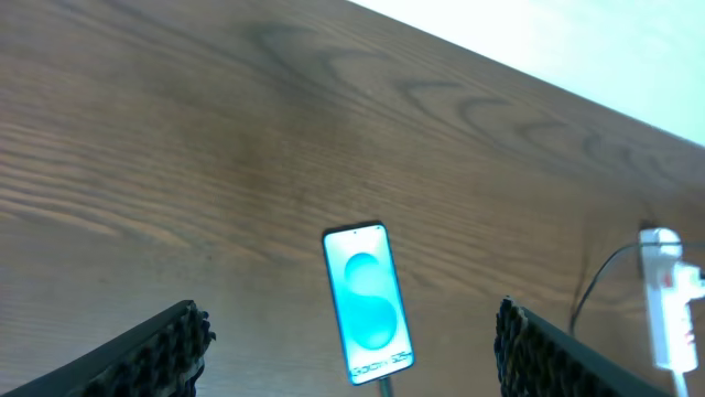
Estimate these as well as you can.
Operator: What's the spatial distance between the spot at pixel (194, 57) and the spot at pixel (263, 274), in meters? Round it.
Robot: 0.24 meters or so.
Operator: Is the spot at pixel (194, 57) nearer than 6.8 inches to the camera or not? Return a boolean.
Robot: false
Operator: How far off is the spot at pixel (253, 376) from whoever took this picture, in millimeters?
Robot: Roughly 335 millimeters.
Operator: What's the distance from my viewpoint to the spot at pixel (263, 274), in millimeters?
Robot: It's about 359 millimeters away.
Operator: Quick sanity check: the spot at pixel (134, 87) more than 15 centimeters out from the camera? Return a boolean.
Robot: true
